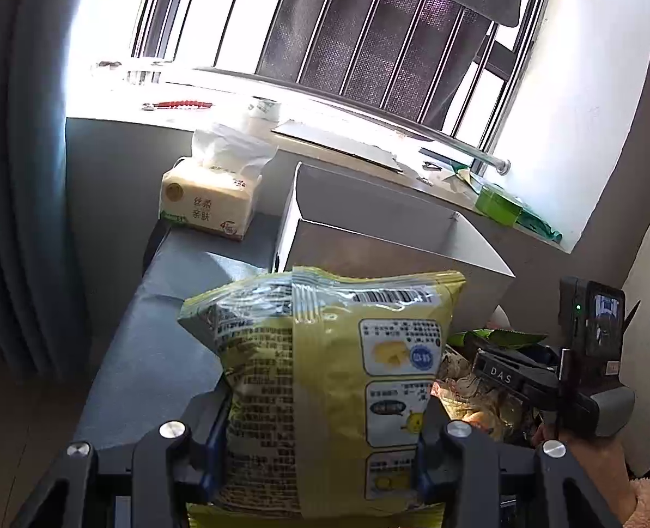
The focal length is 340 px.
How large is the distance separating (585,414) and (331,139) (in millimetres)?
690

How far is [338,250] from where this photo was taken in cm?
32.9

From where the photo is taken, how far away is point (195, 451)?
6.8 centimetres

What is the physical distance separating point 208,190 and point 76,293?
15.79 inches

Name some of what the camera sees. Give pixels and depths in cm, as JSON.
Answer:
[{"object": "crinkly yellow snack bag", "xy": [328, 392], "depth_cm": 8.0}, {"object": "soft tissue pack", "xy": [208, 201], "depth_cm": 43.4}, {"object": "open grey cardboard box", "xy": [377, 239], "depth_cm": 32.7}]

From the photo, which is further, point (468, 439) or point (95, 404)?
point (95, 404)

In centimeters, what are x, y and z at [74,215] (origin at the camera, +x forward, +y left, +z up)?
(51.0, 48.2, 10.0)

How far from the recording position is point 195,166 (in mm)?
447

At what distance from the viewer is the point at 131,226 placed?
0.543 metres

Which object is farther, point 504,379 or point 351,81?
point 351,81

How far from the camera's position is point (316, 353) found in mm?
83

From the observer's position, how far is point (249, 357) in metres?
0.084

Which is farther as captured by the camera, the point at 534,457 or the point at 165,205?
the point at 165,205

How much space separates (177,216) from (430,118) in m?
0.834

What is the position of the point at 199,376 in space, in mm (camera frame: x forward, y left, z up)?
(264, 108, -96)

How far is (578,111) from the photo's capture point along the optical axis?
689 mm

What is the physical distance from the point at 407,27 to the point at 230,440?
1.044 metres

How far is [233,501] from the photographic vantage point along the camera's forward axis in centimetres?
7.5
